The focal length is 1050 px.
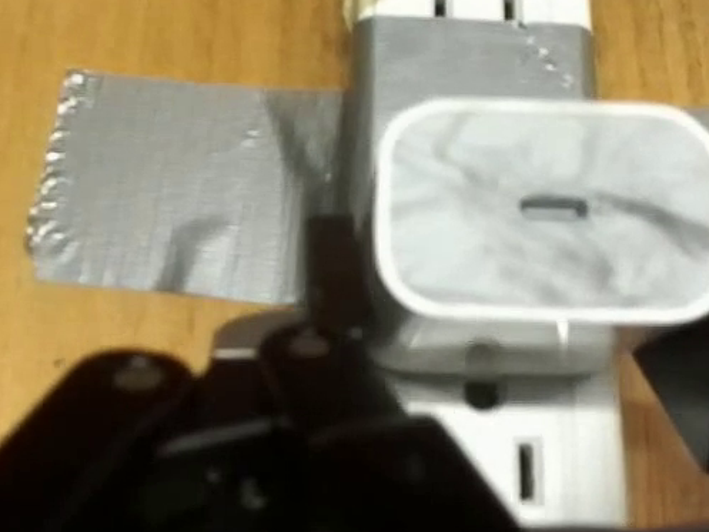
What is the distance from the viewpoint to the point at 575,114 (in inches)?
5.44

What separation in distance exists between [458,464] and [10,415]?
12.2 centimetres

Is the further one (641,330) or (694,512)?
(694,512)

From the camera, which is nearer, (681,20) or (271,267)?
(271,267)

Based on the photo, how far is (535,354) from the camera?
145mm

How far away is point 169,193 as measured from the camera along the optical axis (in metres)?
0.210

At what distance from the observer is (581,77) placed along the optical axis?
190mm

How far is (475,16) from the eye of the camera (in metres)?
0.195

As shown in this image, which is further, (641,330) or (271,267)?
(271,267)

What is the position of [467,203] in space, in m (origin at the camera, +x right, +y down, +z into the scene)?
(0.014, -0.008, 0.134)

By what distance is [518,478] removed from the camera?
161 millimetres

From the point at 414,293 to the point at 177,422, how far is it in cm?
3.5

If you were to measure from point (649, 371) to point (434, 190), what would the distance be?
55 millimetres

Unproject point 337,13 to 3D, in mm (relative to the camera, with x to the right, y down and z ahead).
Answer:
(-4, -55, 228)

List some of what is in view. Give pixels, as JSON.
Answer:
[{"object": "extension cord", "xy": [575, 457]}]

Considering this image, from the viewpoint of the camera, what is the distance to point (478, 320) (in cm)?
13.1

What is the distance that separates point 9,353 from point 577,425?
0.105 m

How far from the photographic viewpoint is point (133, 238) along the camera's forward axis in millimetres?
205
